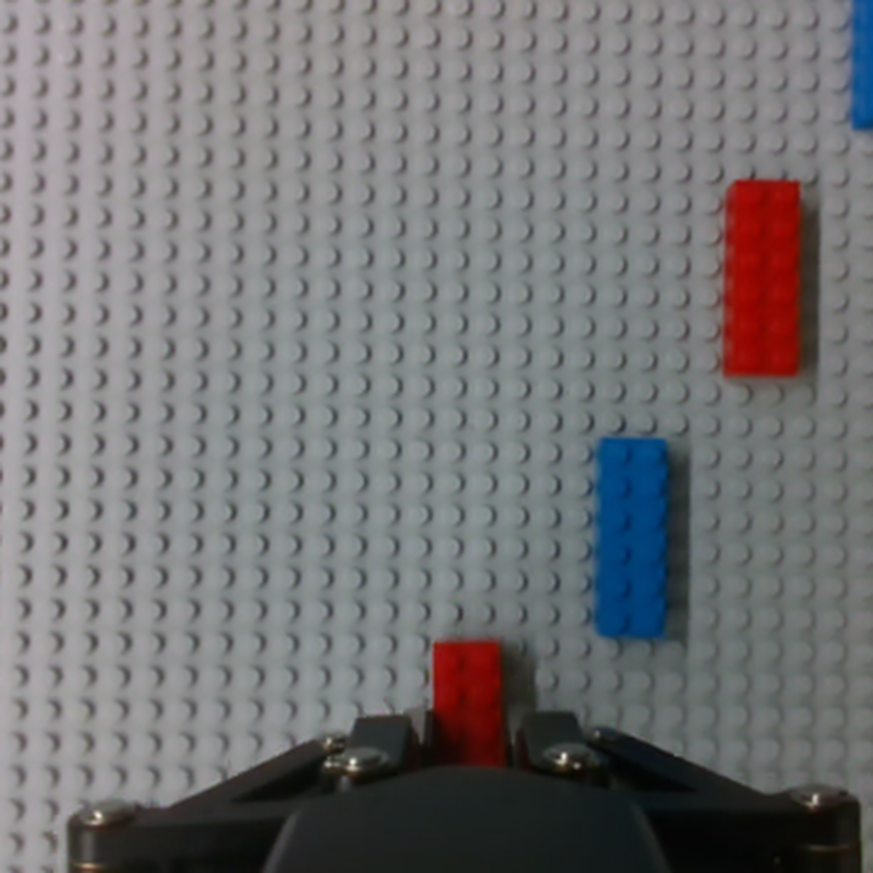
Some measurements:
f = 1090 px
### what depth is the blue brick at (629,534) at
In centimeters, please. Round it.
26 centimeters

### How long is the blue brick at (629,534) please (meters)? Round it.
0.05 meters

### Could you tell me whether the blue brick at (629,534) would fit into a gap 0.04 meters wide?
yes

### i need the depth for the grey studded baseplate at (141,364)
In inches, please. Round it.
10 inches

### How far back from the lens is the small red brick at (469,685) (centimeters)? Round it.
26 centimeters

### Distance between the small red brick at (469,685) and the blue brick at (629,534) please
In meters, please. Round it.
0.05 meters

